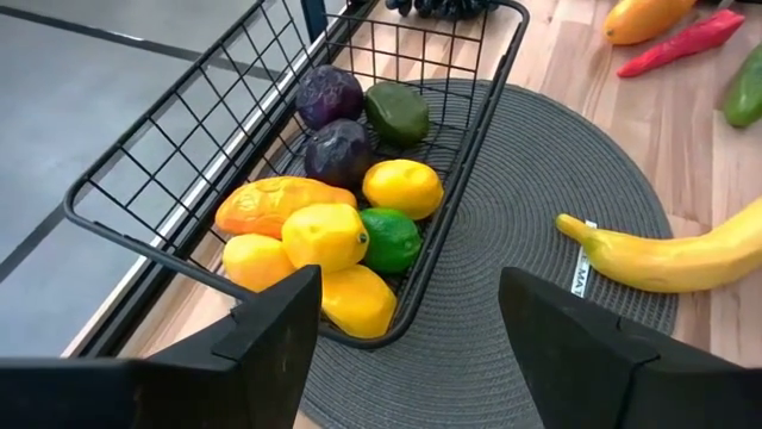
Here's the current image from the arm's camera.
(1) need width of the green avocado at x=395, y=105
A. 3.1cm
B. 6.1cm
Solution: B
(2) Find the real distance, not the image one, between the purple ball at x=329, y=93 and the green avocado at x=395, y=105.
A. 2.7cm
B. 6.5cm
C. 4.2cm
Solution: B
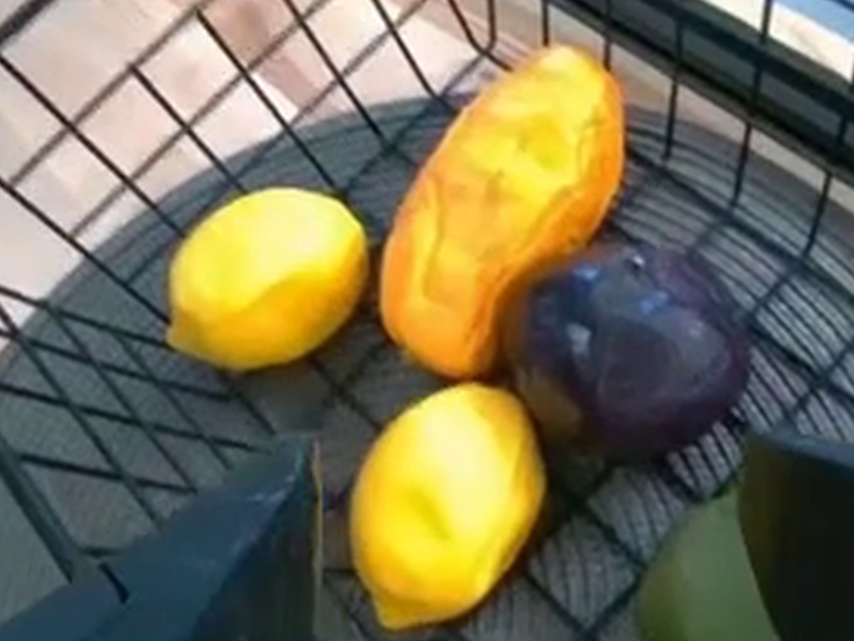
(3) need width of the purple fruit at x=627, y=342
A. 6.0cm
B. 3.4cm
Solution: A
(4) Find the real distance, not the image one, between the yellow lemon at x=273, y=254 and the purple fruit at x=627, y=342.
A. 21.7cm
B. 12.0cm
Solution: B
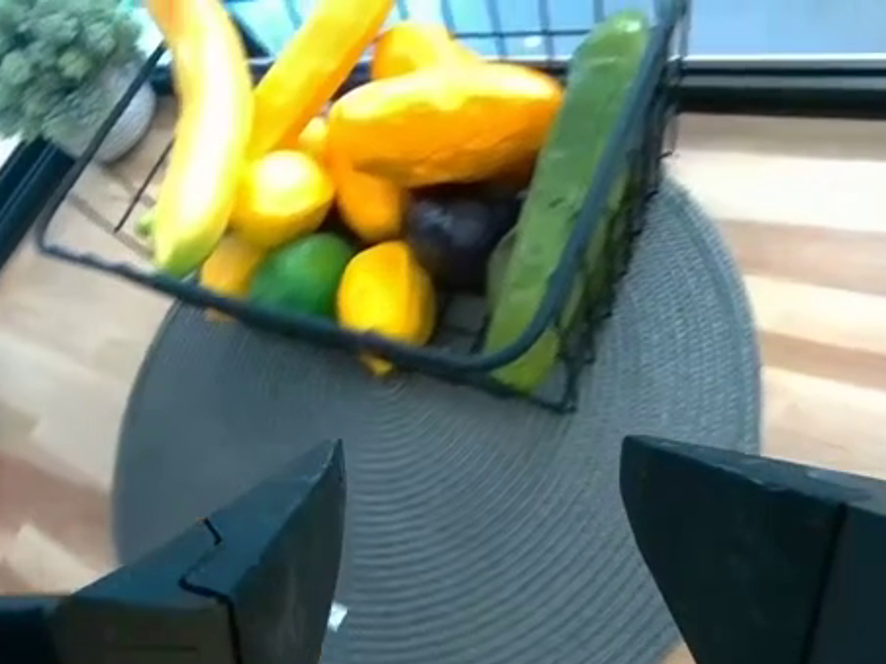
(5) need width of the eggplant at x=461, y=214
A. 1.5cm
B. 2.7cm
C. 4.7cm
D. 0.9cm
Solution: C
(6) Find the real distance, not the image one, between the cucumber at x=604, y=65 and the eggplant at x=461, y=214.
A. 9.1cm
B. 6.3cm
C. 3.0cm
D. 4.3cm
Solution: A
